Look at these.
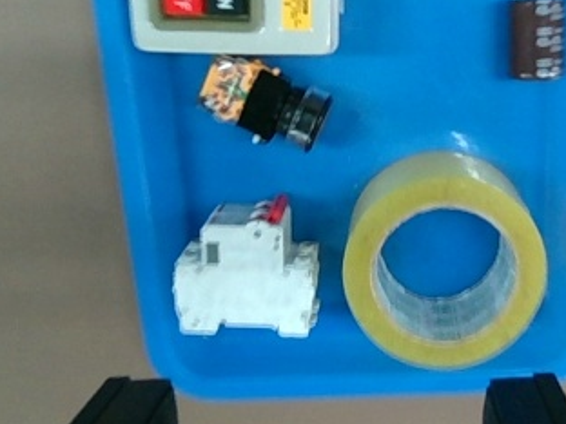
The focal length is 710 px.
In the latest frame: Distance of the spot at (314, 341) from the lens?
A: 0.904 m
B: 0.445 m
B
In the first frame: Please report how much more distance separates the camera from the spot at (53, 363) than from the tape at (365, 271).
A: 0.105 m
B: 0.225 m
A
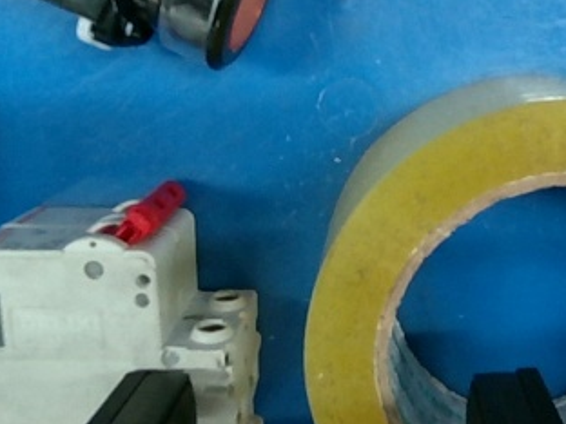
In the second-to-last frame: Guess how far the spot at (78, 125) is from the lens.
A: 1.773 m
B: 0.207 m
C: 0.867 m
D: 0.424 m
D
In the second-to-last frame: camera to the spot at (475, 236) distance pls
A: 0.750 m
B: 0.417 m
B
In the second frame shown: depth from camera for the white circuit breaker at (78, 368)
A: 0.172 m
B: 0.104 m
A
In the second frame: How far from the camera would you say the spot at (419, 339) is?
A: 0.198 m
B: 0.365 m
A
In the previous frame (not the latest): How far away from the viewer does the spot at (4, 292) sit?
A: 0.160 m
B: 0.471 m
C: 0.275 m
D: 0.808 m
B
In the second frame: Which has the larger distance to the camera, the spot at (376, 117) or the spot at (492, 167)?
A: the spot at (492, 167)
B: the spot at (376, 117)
B
